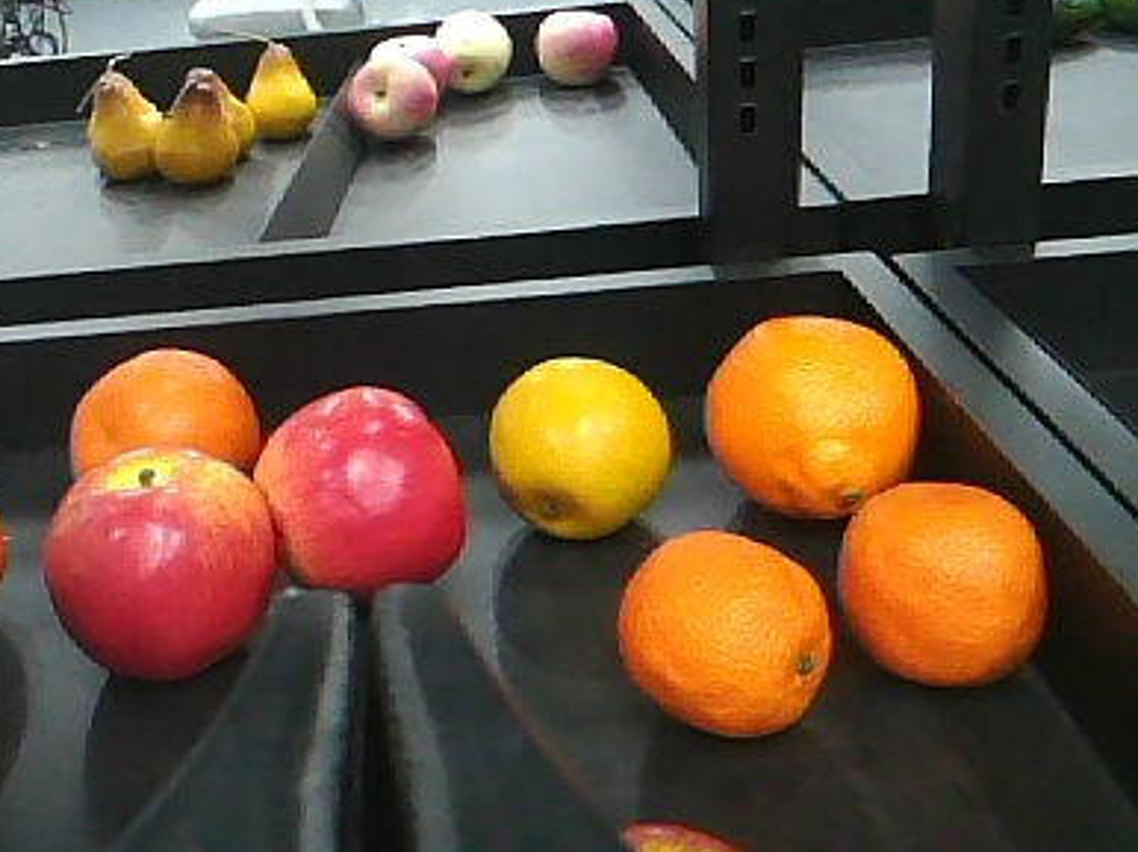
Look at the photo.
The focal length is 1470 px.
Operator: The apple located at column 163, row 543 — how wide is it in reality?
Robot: Roughly 9.5 cm
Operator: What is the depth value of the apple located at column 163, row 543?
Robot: Roughly 58.2 cm
